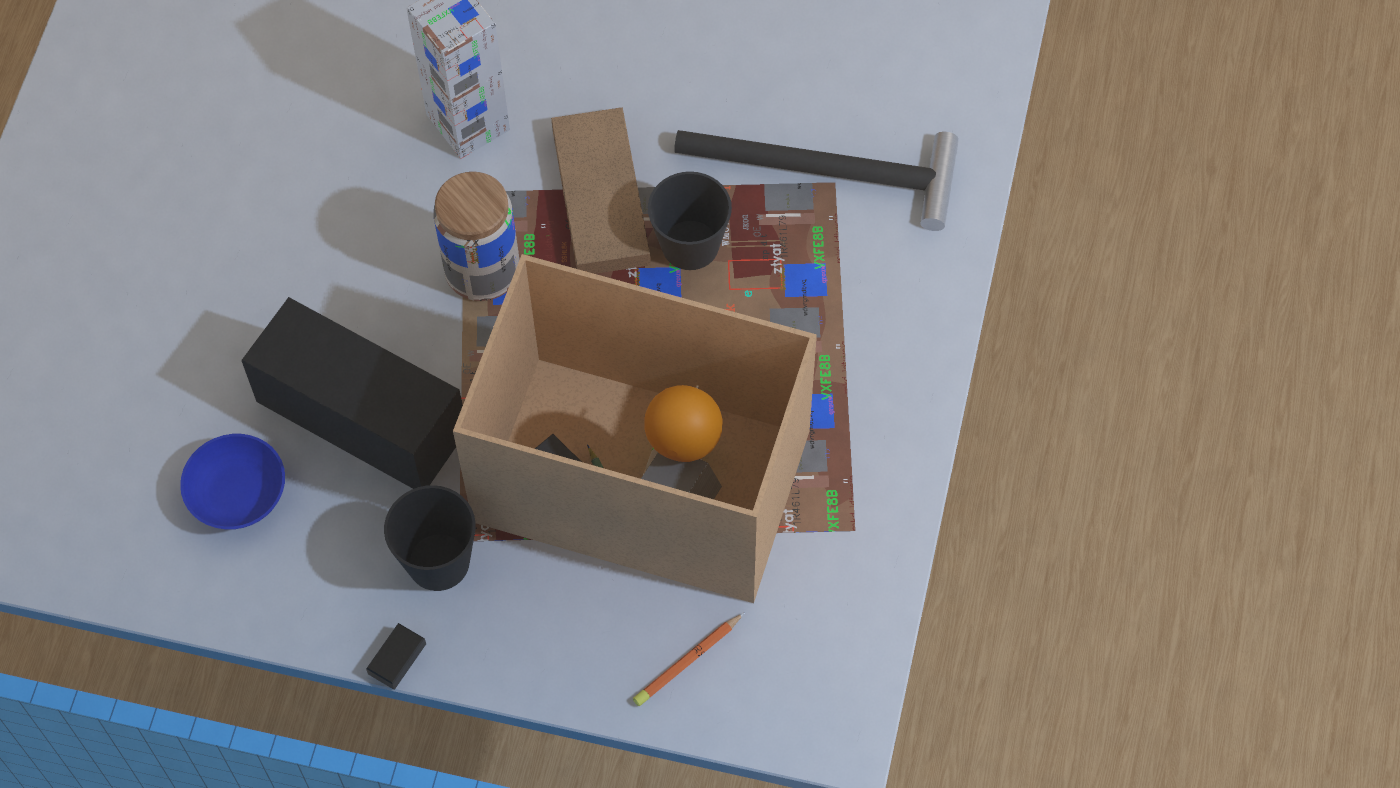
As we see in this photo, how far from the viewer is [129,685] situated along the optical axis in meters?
3.461

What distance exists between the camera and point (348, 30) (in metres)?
2.922

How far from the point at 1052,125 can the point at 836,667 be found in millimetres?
1462

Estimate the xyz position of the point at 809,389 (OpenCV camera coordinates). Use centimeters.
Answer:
(10.9, -0.4, 258.1)

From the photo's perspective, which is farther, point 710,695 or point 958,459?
point 958,459

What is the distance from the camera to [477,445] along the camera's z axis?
2473mm

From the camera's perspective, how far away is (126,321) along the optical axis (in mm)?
2763

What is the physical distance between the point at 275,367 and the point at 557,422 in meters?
0.296

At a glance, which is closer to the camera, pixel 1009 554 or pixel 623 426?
pixel 623 426

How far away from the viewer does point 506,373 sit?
259.7cm

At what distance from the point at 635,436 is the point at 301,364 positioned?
13.79 inches

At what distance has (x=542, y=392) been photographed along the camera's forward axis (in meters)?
2.719

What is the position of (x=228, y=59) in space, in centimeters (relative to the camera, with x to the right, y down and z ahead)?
(-52.7, -37.4, 290.6)

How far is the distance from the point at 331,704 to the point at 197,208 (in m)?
0.877

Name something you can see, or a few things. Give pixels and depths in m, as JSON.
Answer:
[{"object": "bowl", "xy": [232, 481], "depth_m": 2.677}, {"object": "pencil", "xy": [685, 661], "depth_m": 2.582}]

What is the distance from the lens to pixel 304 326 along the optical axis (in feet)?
8.684

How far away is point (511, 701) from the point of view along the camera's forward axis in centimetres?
257.5

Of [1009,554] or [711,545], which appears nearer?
[711,545]
